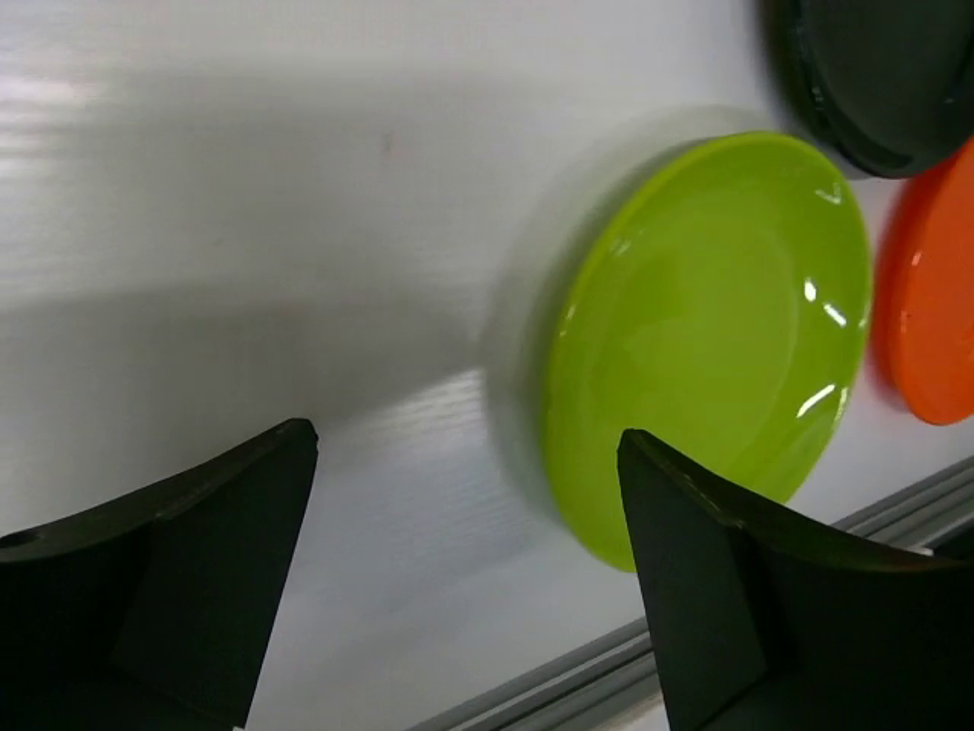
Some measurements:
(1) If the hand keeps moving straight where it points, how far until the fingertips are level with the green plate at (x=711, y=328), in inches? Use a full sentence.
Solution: Along the tool axis, the green plate at (x=711, y=328) sits beyond the tool tip by 2.4 in.
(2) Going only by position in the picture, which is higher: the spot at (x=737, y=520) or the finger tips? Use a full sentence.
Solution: The finger tips are higher in the picture.
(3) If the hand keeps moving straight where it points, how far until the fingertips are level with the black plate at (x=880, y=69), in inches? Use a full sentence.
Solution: Along the tool axis, the black plate at (x=880, y=69) sits beyond the tool tip by 5.2 in.
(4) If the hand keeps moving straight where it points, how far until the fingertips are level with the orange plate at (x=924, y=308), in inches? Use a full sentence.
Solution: Along the tool axis, the orange plate at (x=924, y=308) sits beyond the tool tip by 4.1 in.
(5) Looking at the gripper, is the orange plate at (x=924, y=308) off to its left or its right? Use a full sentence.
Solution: For alignment with the orange plate at (x=924, y=308), the direction of travel is right.
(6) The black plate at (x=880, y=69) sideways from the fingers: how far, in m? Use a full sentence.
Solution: The left/right gap between the gripper fingers and the black plate at (x=880, y=69) measures 0.143 m right.
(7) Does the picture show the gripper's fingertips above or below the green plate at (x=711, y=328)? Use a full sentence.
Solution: In the picture, the gripper's fingertips are below the green plate at (x=711, y=328).
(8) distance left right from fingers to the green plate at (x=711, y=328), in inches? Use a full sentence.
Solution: With respect to the gripper tips, the lateral displacement of the green plate at (x=711, y=328) is 3.3 in right.
